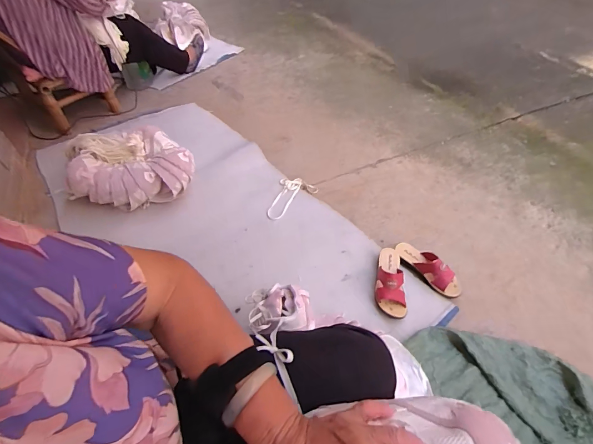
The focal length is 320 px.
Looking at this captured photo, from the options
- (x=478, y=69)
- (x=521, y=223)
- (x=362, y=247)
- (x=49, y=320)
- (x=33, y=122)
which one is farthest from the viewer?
(x=478, y=69)

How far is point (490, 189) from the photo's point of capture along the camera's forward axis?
1.330m

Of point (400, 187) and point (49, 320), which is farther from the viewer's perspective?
point (400, 187)

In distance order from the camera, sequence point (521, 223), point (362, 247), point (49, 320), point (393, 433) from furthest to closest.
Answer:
point (521, 223) > point (362, 247) > point (393, 433) > point (49, 320)

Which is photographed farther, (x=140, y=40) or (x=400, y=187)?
(x=140, y=40)

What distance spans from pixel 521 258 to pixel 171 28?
6.977ft

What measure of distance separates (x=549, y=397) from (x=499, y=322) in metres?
0.202

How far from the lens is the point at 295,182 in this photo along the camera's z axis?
1306mm

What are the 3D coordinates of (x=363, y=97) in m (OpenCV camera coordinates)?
(0.376, -0.695, 1.807)

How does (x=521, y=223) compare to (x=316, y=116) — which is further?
(x=316, y=116)

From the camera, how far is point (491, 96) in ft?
6.102

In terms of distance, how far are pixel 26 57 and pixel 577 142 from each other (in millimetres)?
2446

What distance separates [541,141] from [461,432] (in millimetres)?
1759

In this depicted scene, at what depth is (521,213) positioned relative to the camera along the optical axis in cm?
125.6

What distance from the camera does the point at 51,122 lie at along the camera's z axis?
4.859 feet

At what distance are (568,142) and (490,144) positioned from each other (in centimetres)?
40.3

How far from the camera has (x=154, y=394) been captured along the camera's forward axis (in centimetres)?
26.4

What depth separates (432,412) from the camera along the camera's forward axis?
1.180ft

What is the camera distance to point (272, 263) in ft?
3.512

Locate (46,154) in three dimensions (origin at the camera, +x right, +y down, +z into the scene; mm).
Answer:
(-1073, -292, 1391)

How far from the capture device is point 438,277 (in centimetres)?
99.1

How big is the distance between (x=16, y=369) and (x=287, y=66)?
2140 millimetres

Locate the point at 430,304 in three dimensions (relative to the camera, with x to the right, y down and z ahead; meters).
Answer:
(0.400, 0.246, 0.967)
